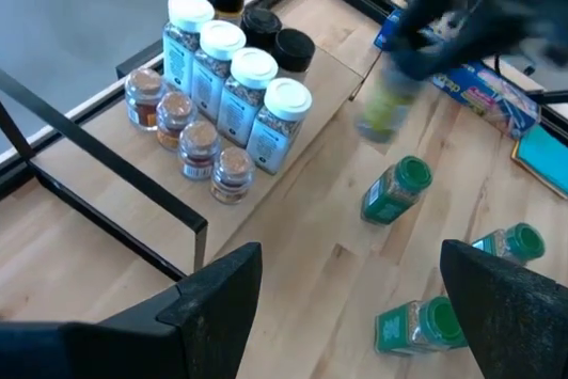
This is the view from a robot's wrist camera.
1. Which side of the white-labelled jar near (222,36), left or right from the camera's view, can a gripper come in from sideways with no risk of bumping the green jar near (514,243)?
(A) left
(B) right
(A) left
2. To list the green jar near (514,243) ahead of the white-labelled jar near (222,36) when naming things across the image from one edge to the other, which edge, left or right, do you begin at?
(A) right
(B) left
(A) right
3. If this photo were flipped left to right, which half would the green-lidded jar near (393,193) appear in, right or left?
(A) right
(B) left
(B) left
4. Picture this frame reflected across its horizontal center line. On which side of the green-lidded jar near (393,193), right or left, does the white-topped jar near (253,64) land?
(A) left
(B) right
(A) left
